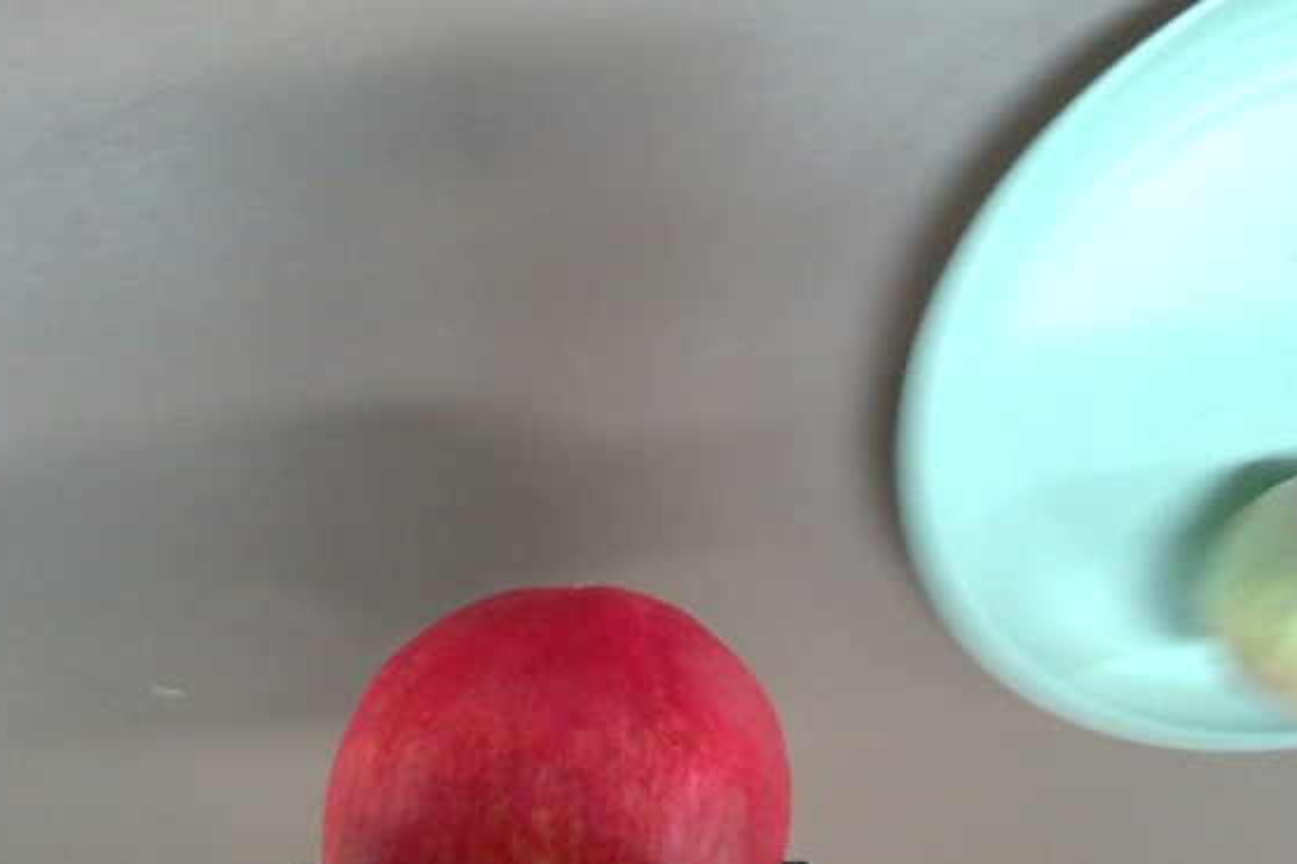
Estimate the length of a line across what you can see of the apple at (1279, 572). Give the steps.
Real span ≈ 5.9 cm
Edges: (1279, 485), (1279, 694)
Span in the image = 694 - 485 = 209 px
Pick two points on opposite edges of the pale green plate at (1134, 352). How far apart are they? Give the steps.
Real span ≈ 19.7 cm
Edges: (1127, 57), (1127, 738)
Span in the image = 738 - 57 = 681 px
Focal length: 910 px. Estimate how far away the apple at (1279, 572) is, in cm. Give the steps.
Distance from the camera = focal length · real span / span in the image = 910 · 5.9 / 209 = 25.7 cm
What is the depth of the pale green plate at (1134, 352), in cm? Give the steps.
Distance from the camera = focal length · real span / span in the image = 910 · 19.7 / 681 = 26.3 cm
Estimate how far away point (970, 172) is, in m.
0.238
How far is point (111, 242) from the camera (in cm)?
27.0
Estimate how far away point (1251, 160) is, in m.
0.225
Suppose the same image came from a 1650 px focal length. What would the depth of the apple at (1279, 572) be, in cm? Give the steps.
Distance from the camera = focal length · real span / span in the image = 1650 · 5.9 / 209 = 46.6 cm
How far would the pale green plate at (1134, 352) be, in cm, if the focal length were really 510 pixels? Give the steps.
Distance from the camera = focal length · real span / span in the image = 510 · 19.7 / 681 = 14.8 cm
